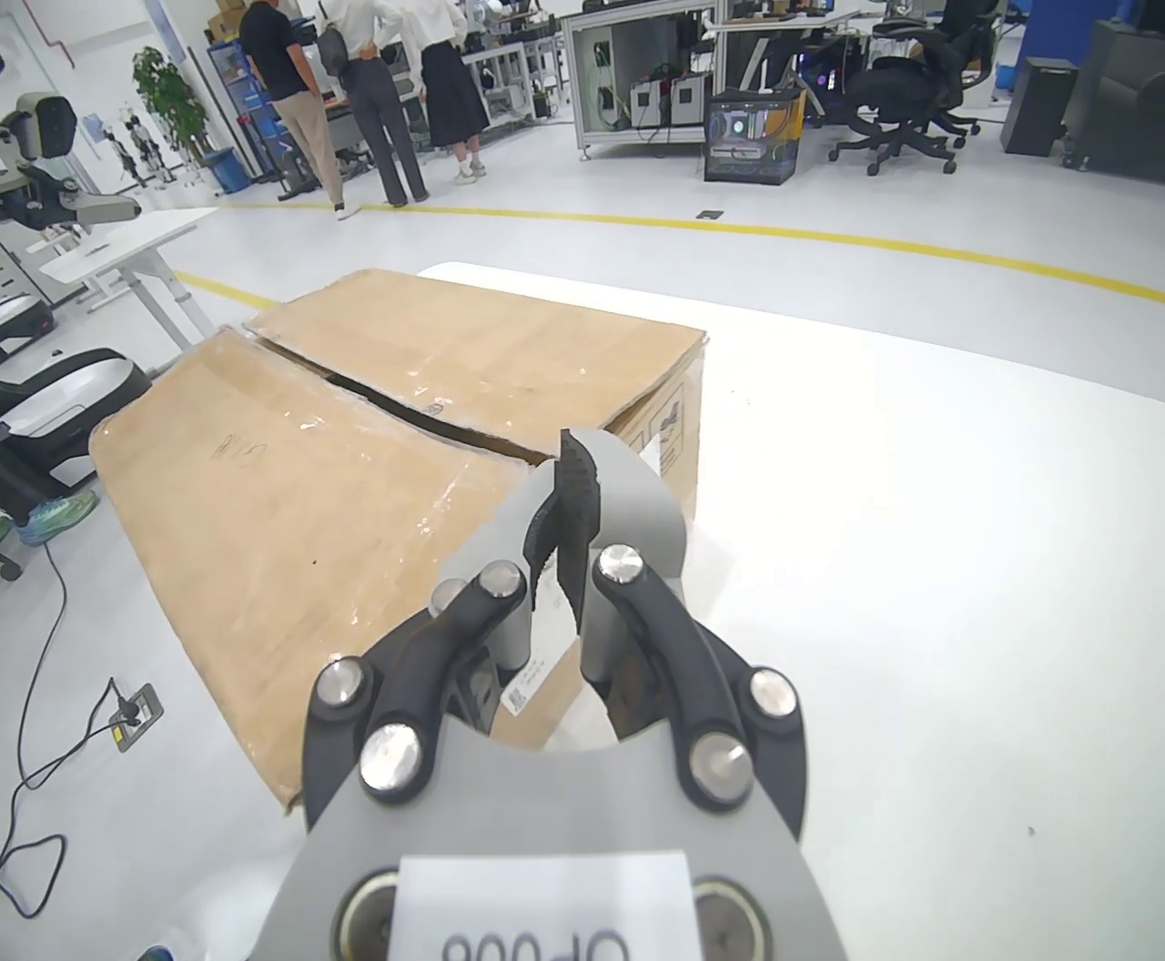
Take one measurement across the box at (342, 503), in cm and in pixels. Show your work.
Physical size ≈ 23.6 cm
Edge pixels: (172, 625), (609, 314)
Apparent size = √((609 − 172)² + (625 − 314)²) = 536 px
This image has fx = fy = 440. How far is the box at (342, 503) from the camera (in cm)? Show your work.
Distance = focal length × physical size ÷ apparent size = 440 × 23.6 ÷ 536 = 19.4 cm
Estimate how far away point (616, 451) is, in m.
0.111
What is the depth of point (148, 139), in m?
4.727
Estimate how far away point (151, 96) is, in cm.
424.0
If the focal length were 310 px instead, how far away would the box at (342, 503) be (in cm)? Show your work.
Distance = focal length × physical size ÷ apparent size = 310 × 23.6 ÷ 536 = 13.6 cm
